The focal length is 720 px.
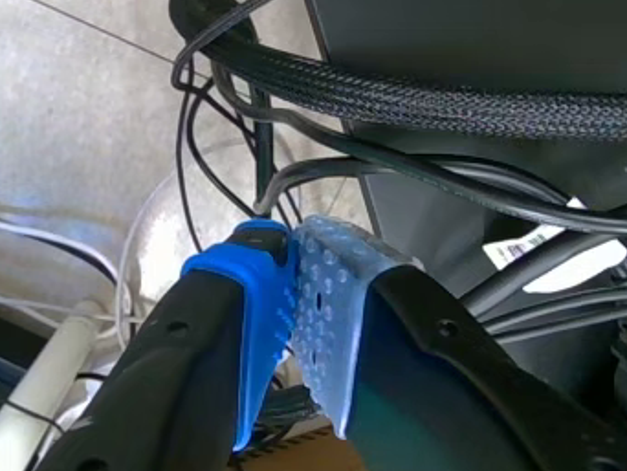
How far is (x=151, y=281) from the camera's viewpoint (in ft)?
2.663

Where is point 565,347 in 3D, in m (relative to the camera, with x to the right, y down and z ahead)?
(0.097, 0.043, 0.292)

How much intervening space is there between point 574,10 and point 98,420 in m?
0.227

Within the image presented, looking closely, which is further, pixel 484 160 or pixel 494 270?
pixel 494 270

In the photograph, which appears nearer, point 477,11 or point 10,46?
point 477,11

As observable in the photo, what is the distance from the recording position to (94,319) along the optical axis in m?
0.792

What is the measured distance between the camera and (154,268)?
80.7cm

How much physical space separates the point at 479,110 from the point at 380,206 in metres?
0.055

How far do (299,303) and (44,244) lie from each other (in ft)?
2.420

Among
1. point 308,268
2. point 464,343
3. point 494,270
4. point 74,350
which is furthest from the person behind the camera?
point 74,350

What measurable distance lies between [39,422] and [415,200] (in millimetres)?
414

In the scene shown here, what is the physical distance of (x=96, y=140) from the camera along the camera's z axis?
766 mm

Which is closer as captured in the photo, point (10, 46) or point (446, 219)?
point (446, 219)

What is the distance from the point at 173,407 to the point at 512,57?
0.688 feet

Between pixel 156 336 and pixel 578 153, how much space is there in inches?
7.98

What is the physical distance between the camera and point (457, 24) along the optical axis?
247 millimetres

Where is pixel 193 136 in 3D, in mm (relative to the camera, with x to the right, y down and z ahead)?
(-127, -104, 746)

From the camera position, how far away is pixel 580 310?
0.902 ft

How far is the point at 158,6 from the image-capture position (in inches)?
28.71

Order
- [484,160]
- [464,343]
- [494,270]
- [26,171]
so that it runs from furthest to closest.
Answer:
[26,171] > [494,270] > [484,160] > [464,343]

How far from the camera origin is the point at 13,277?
80.7 centimetres

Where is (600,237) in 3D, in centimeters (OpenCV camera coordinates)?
(9.0, 0.0, 23.7)

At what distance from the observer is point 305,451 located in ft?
2.753
